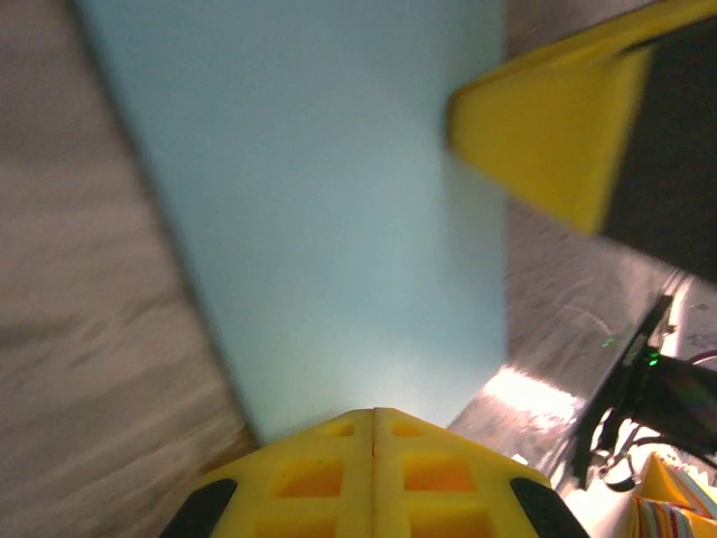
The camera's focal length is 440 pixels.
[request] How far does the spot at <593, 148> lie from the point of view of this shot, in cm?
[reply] 8.3 centimeters.
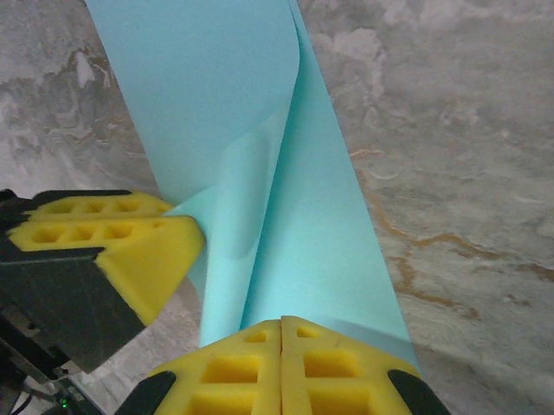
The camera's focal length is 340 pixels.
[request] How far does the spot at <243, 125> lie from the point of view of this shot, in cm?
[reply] 11.4 centimeters.
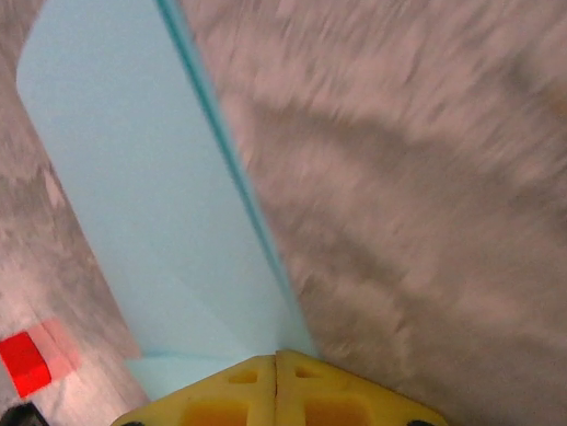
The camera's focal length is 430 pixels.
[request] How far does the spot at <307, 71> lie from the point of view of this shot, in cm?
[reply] 6.4 centimeters.
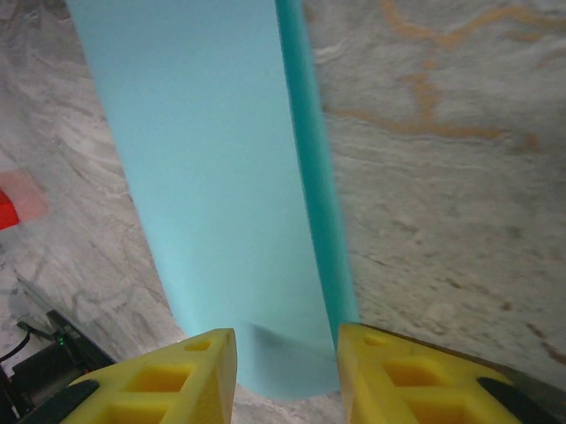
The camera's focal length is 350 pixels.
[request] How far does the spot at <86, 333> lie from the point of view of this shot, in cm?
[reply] 37.9 centimeters.
